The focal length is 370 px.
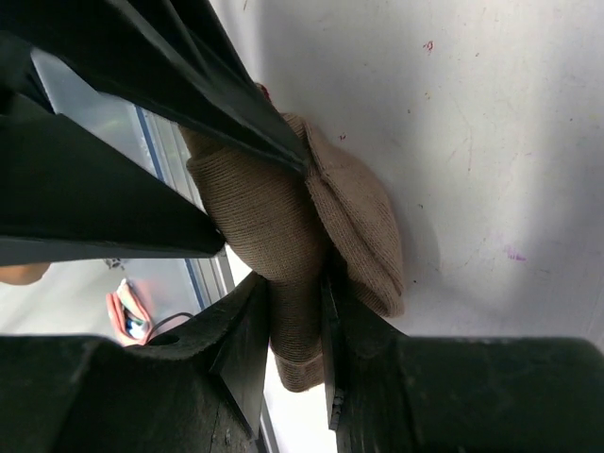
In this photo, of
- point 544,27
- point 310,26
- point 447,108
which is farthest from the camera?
point 310,26

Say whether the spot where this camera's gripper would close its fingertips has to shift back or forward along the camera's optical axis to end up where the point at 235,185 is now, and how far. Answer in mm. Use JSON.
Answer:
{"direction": "back", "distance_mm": 36}

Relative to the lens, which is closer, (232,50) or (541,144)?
(541,144)

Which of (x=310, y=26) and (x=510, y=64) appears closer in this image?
(x=510, y=64)

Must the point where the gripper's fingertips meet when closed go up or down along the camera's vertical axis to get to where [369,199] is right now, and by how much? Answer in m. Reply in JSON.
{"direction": "up", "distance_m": 0.026}

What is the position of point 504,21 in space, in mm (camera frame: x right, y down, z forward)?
(41, -43, 77)

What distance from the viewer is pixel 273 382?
0.977ft

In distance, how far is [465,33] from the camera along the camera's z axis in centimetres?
8.4

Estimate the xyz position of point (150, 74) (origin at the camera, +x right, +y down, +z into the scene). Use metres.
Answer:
(-0.029, -0.028, 0.068)

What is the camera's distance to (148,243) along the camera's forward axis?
10.6 centimetres

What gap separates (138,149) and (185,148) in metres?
0.092

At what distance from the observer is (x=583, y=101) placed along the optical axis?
2.85 inches

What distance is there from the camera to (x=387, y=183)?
0.120m

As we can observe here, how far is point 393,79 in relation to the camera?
0.339 feet

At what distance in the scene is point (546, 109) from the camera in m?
0.078

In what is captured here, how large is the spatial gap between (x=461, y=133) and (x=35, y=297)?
139.4cm

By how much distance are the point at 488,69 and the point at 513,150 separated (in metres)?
0.019

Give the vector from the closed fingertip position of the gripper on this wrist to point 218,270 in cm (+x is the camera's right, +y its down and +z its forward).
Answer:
(-6.5, 1.7, 13.5)

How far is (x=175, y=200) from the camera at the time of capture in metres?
0.125

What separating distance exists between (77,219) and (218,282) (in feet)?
0.685

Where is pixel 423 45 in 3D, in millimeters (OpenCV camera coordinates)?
(29, -45, 93)

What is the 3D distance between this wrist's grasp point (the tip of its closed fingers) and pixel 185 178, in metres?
0.147

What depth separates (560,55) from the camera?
0.072m

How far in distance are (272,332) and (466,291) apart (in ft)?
0.216

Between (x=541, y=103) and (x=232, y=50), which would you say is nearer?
(x=541, y=103)

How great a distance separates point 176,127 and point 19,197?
16.3 cm

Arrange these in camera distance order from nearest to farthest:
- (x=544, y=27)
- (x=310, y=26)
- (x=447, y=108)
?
1. (x=544, y=27)
2. (x=447, y=108)
3. (x=310, y=26)
